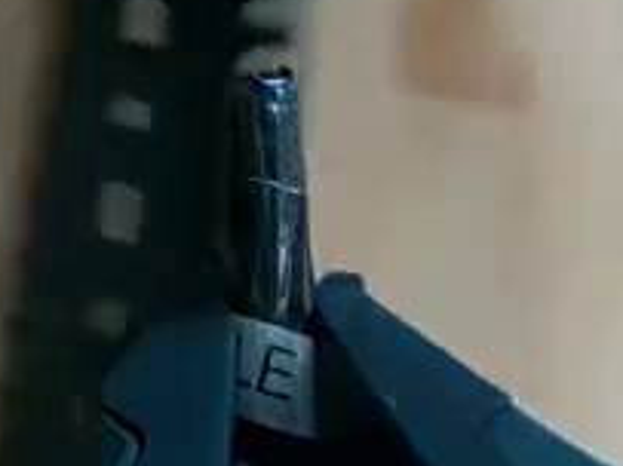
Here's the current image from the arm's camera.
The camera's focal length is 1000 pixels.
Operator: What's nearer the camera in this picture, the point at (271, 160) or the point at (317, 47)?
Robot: The point at (271, 160)
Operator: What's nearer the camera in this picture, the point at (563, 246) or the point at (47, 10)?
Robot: The point at (47, 10)
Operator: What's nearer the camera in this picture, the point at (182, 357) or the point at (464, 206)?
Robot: The point at (182, 357)
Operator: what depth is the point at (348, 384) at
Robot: ~8.1 centimeters
